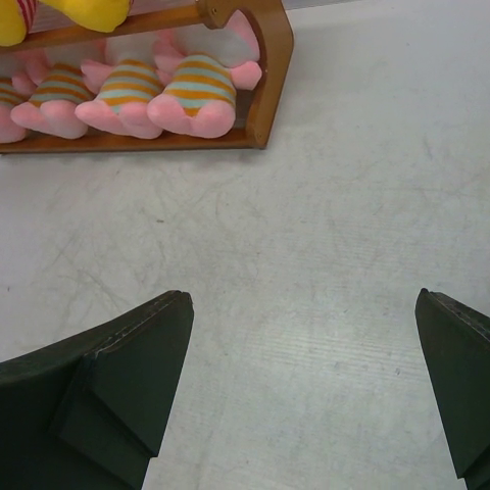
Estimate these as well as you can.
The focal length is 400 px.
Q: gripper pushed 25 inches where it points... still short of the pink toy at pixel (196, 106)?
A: No.
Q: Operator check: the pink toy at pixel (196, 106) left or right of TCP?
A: Left.
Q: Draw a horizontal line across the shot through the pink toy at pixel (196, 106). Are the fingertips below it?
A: Yes.
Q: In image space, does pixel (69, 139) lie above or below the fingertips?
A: Above.
